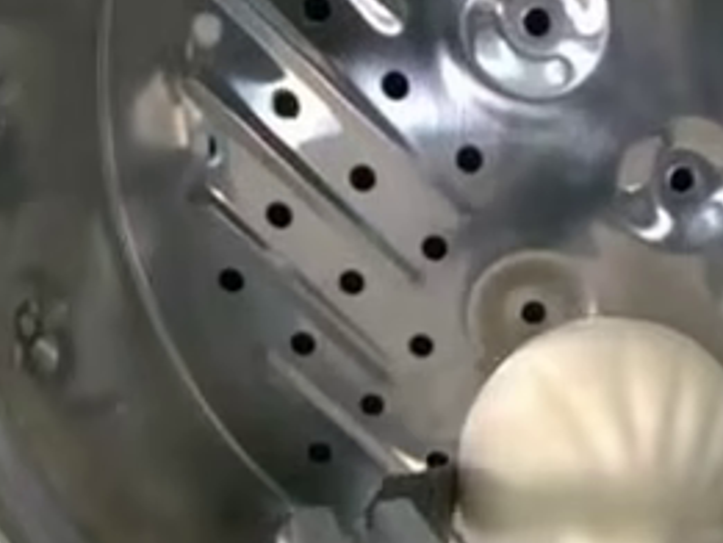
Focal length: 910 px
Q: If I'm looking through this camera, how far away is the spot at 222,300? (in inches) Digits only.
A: 9.9
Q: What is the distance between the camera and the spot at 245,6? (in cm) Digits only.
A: 22.3
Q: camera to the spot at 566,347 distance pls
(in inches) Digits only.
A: 9.1
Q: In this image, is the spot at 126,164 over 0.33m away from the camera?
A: Nope
